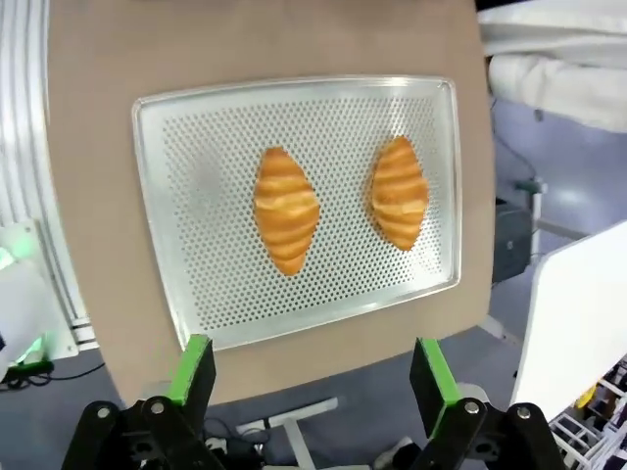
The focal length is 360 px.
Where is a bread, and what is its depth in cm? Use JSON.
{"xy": [286, 203], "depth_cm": 36.8}
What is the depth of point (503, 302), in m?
1.83
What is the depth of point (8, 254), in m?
0.41
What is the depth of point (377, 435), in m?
1.80
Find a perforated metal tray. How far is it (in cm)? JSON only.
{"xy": [201, 139], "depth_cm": 36.8}
